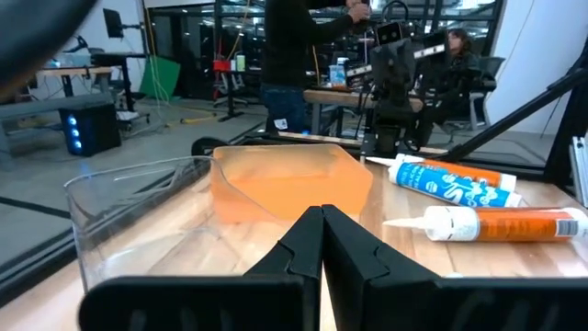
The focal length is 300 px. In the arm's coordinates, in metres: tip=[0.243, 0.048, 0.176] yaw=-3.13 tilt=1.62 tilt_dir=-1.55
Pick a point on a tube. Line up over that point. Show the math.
Tube: at (450, 223)
Going straight down, the gripper lands: below the picture
Gap right in the picture ≈ 0.217 m
Gap up in the picture ≈ 0.286 m
Picture right, in the arm's axes = (cos(yaw), sin(yaw)) = (cos(-3.13), sin(-3.13)) = (-1.000, -0.012)
Picture up, in the arm's axes = (-sin(yaw), cos(yaw)) = (0.012, -1.000)
Move = gap right × picture right + gap up × picture up = 0.217 × (-1.000, -0.012) + 0.286 × (0.012, -1.000) = (-0.214, -0.289) m
Target = tip + move = (0.243, 0.048) + (-0.214, -0.289) = (0.029, -0.241) m
Length of the move = √((-0.214)² + (-0.289)²) = 0.360 m
Lined up before moving (within 0.02 m)? 0.360 ≥ 0.02, so no
